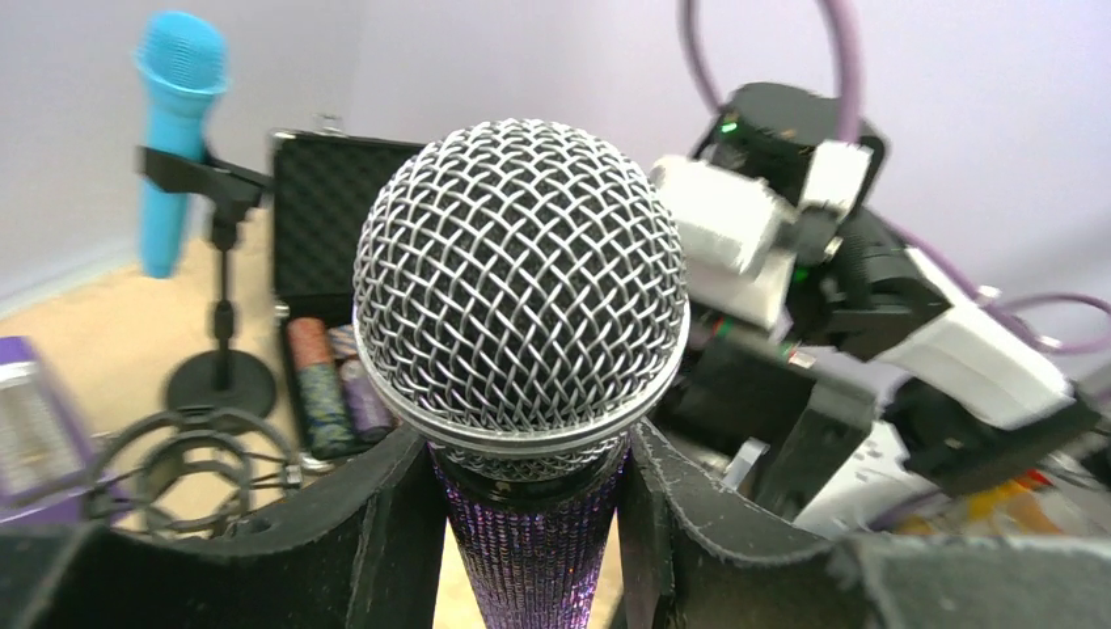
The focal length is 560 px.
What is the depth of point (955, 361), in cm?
34.9
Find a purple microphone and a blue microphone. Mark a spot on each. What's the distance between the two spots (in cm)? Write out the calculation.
Purple microphone: pixel (522, 313), depth ≈ 6.7 cm
Blue microphone: pixel (182, 51), depth ≈ 34.7 cm
Gap across the image ≈ 28.6 cm
Depth gap = 34.7 − 6.7 = 28.0 cm
Distance = √(gap across the image² + depth gap²) = √(28.6² + 28.0²) = 40.0 cm
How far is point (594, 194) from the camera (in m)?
0.07
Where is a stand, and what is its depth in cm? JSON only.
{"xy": [222, 379], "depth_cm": 58.6}
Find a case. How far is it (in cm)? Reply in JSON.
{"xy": [333, 169], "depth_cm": 63.6}
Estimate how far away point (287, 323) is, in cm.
66.4
